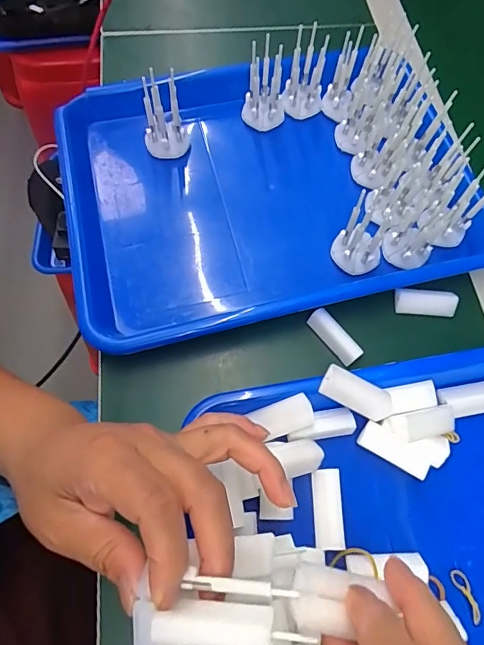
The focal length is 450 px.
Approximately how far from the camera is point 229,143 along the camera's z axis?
399 millimetres

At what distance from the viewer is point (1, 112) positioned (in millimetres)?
1285

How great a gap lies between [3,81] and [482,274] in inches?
53.14

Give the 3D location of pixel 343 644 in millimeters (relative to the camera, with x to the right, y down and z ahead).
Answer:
(39, 123, 181)

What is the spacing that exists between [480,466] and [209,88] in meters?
0.38

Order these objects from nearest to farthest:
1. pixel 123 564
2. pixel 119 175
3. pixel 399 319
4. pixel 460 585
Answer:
pixel 123 564 < pixel 460 585 < pixel 399 319 < pixel 119 175

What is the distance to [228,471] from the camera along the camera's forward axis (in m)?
0.29

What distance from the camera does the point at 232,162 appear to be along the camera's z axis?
390mm

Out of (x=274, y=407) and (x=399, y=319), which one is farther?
(x=399, y=319)

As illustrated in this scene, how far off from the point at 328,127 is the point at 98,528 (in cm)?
36.9

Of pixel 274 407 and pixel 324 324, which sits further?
pixel 324 324

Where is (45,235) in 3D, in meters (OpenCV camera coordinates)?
(-0.308, -0.137, 0.708)

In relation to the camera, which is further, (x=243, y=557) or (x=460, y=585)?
(x=460, y=585)

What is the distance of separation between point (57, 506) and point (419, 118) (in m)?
0.37

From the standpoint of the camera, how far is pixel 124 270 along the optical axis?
1.176 ft

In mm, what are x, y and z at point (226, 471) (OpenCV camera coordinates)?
(-9, 94, 295)

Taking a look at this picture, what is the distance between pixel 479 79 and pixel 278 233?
53.6 cm

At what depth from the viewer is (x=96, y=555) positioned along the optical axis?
0.668 ft

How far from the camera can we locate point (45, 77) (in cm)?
79.2

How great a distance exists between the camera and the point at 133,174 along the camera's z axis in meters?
0.39

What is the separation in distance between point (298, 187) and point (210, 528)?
0.29 m

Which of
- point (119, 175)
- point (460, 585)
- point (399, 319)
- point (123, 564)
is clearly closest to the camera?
point (123, 564)

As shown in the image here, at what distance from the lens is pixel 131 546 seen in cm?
20.4
